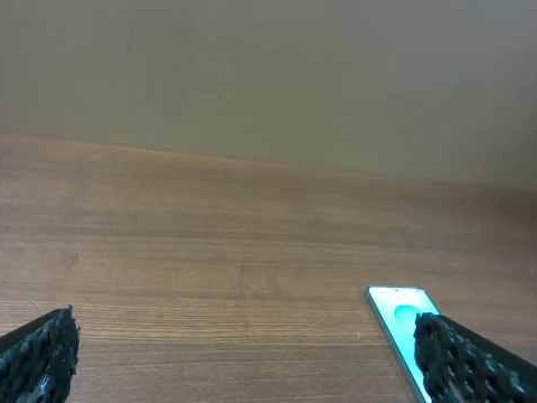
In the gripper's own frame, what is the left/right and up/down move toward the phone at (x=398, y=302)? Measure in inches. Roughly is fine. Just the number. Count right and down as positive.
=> (6, 7)
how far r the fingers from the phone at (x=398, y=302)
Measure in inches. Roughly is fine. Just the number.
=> 13
